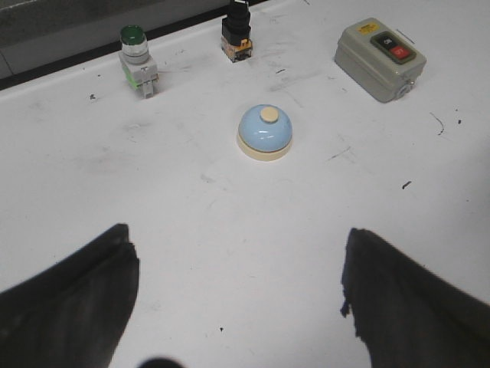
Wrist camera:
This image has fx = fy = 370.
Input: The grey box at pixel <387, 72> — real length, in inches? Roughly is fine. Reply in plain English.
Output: Around 4 in, longest side.
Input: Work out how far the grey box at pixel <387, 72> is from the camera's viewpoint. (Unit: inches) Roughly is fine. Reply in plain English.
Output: It's roughly 18 in from the lens.
